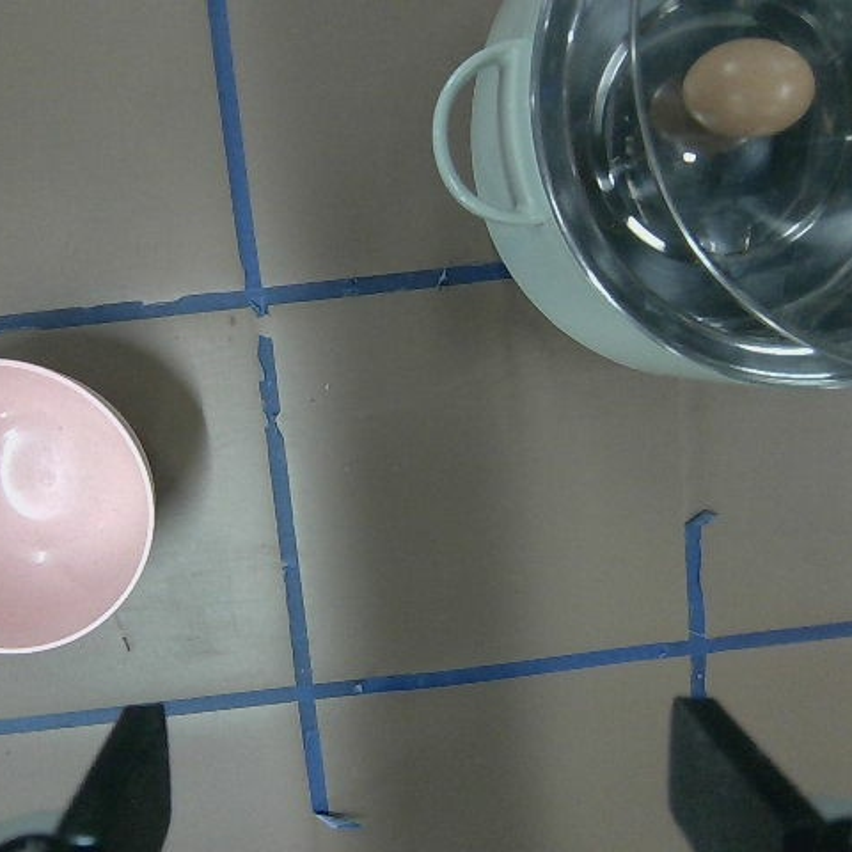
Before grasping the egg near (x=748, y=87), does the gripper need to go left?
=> No.
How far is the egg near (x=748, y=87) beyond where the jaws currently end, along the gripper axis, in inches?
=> Approx. 8.7 in.
